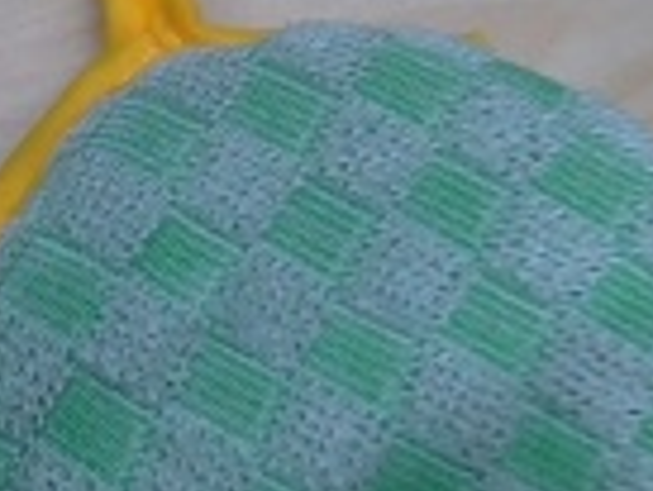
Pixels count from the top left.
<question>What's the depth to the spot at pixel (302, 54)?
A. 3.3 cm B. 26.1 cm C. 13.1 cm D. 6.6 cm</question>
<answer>C. 13.1 cm</answer>
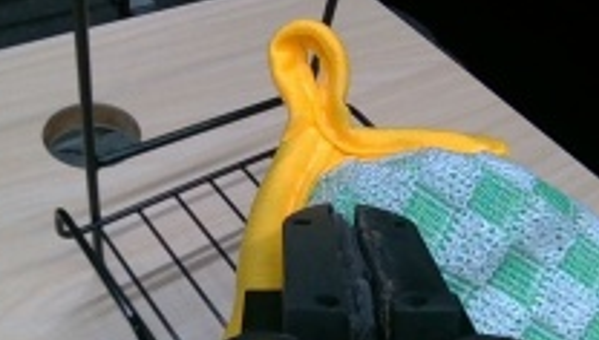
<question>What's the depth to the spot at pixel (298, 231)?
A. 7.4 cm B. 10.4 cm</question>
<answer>B. 10.4 cm</answer>
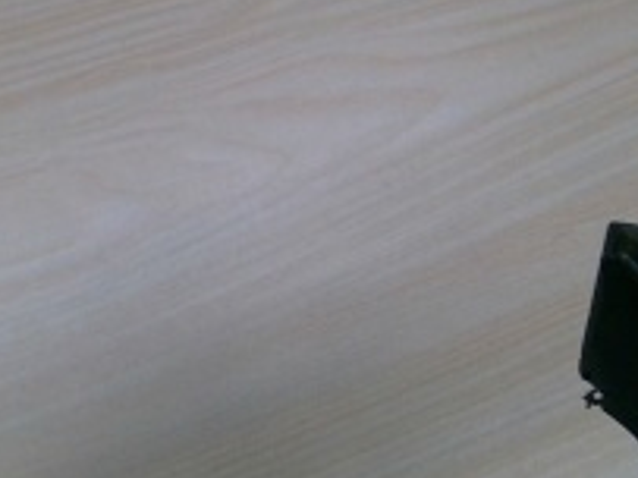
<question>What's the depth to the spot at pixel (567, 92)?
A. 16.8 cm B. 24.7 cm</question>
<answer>B. 24.7 cm</answer>
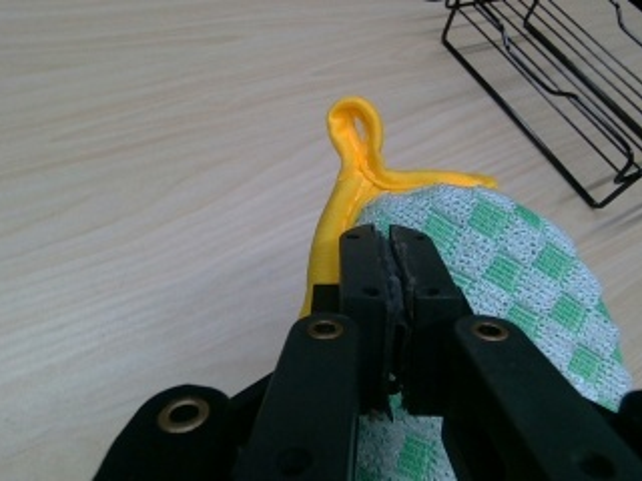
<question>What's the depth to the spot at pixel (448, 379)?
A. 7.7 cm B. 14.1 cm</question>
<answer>A. 7.7 cm</answer>
